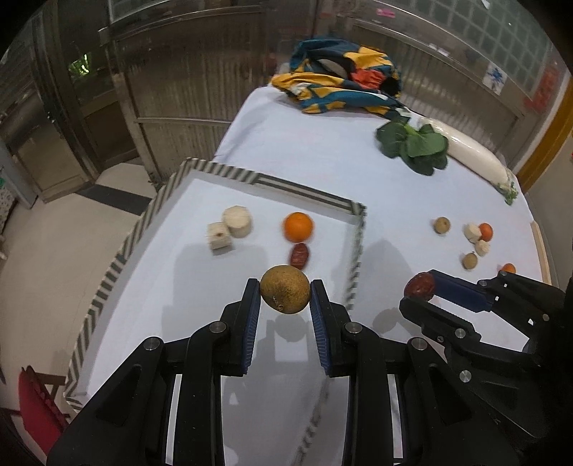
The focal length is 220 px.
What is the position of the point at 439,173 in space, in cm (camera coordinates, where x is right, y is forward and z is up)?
(30.0, 33.7, 11.7)

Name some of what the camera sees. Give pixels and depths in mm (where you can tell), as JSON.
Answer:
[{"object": "striped tray", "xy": [307, 195], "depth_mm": 245}, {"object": "brown round fruit", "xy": [284, 288], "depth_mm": 108}, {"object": "pale tiled floor", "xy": [47, 251]}, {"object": "long white radish", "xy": [472, 157]}, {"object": "colourful cloth", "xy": [343, 82], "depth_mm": 363}]

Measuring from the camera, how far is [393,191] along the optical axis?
295mm

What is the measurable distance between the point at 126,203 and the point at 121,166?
465 millimetres

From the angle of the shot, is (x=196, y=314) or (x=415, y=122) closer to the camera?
(x=196, y=314)

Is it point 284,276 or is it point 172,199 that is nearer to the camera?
point 284,276

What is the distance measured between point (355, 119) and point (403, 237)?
11.05 inches

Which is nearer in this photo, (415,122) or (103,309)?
(103,309)

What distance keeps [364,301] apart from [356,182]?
0.168m

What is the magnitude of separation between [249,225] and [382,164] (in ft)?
0.800

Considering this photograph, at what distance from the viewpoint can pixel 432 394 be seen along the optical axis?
4.2 centimetres

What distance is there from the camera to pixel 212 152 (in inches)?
34.14

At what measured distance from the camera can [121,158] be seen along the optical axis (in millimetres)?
1352

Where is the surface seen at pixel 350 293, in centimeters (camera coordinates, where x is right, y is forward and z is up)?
(6.1, 19.0, -5.4)

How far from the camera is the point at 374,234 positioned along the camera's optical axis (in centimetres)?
25.5

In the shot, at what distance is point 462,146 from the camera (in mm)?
337

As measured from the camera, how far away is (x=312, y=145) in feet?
1.096

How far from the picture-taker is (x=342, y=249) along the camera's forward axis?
0.783ft
